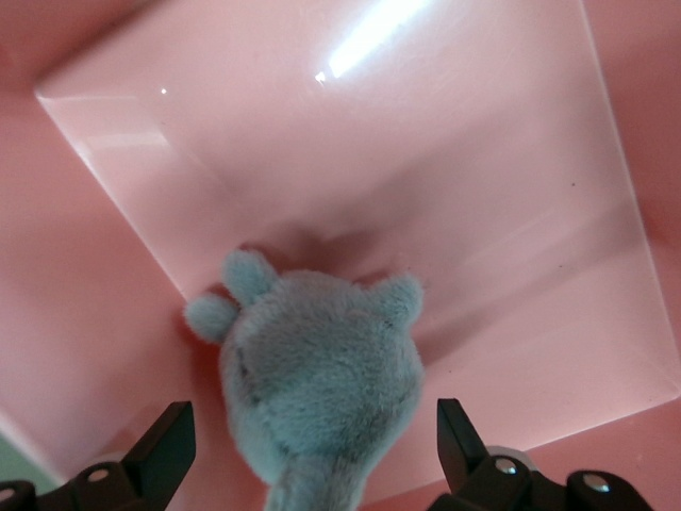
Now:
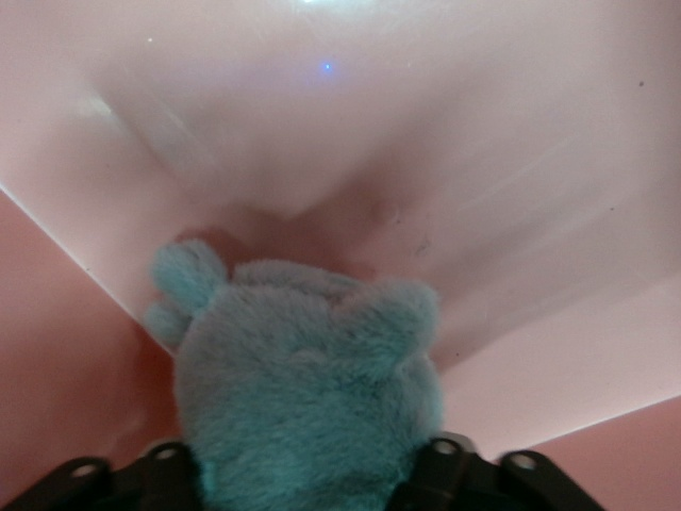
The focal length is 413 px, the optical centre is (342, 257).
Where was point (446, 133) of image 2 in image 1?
[442, 210]
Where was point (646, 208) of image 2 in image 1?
[584, 266]
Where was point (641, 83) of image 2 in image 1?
[573, 184]
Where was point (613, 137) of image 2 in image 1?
[556, 217]
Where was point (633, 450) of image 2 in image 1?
[588, 459]
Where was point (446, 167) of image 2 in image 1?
[442, 232]
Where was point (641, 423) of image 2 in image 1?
[595, 437]
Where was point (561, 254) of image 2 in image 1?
[525, 297]
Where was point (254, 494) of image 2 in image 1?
[307, 442]
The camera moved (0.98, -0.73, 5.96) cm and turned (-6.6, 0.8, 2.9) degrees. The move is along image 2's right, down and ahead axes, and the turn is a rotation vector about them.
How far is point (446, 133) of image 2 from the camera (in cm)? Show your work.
Same point in image 1: (442, 210)
Lens distortion: small
Without the rotation = (442, 210) rotated by (6.6, -0.8, -2.9) degrees = (434, 156)
Parallax in y = 156 - 133 = 23 px
Pixels from centre = 156 - 257 = -101 px
Depth = (focal length * move down - pixels from centre * move ahead) / parallax = (413 * (-0.73) - (-101) * 5.96) / 23 = (-301.49 - (-601.96)) / 23 = 300.47 / 23 = 13.1 cm
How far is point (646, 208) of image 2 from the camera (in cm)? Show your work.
Same point in image 1: (584, 266)
Lens distortion: small
Without the rotation = (584, 266) rotated by (6.6, -0.8, -2.9) degrees = (577, 206)
Parallax in x = 577 - 646 = -69 px
Pixels from centre = 577 - 342 = 235 px
Depth = (focal length * move right - pixels from centre * move ahead) / parallax = (413 * 0.98 - 235 * 5.96) / (-69) = (404.74 - 1400.6) / (-69) = -995.86 / (-69) = 14.4 cm
